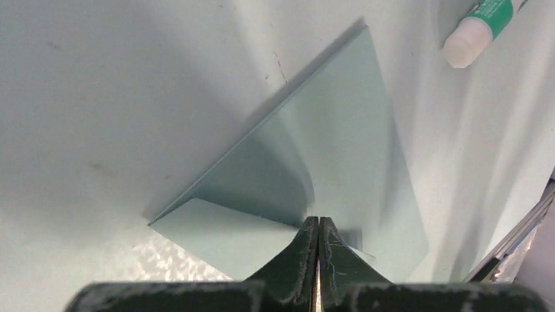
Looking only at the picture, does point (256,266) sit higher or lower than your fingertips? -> lower
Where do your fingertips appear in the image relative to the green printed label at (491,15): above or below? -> below
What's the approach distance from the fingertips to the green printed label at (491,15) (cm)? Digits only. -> 9.1
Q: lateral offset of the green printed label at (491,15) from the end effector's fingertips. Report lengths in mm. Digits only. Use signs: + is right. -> 89
